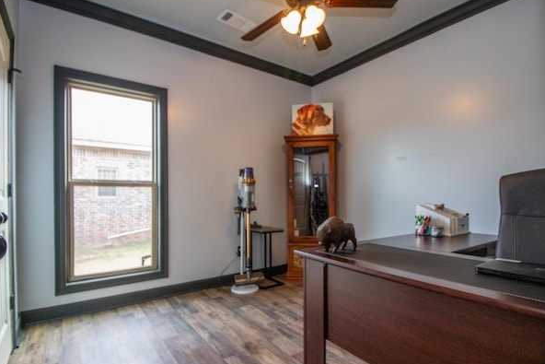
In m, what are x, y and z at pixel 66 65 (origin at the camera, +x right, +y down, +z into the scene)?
(-1.89, -1.07, 2.62)

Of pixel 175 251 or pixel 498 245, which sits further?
pixel 175 251

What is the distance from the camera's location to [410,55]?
3.19 m

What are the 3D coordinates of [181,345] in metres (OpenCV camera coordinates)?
(-0.68, 1.22, 2.10)

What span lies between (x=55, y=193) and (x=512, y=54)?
13.7 feet

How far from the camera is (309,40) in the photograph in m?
3.36

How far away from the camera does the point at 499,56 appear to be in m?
2.51

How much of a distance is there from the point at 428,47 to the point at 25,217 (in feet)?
13.8

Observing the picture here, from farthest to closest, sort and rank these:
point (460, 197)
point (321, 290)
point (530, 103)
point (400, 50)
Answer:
point (400, 50) > point (460, 197) > point (530, 103) > point (321, 290)

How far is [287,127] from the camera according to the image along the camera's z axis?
4188 mm

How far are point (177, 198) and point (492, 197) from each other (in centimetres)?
312

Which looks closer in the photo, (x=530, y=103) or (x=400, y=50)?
(x=530, y=103)

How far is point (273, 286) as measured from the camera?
3.42 meters

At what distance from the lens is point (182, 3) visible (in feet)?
8.98

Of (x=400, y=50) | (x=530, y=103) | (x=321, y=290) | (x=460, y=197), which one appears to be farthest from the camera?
(x=400, y=50)

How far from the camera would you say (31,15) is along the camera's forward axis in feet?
8.15

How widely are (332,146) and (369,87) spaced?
0.87 m

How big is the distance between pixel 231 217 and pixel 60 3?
2687mm

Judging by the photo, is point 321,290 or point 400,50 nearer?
point 321,290

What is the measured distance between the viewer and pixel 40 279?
247 centimetres

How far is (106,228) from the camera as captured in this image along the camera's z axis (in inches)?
112

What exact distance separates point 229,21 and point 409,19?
1.89 metres

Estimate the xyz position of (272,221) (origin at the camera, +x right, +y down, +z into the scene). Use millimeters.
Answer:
(-6, 558, 3975)
